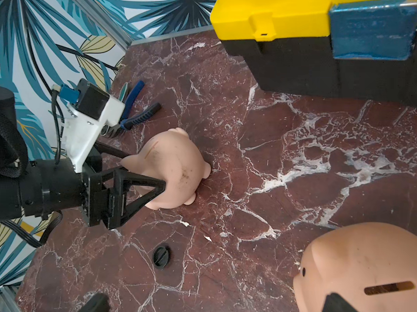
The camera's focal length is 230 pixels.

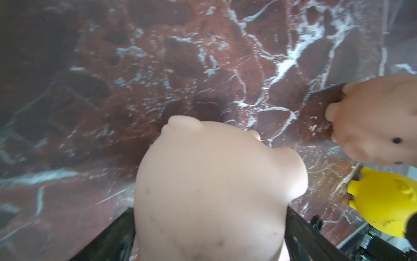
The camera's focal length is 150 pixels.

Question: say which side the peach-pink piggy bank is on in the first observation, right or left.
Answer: right

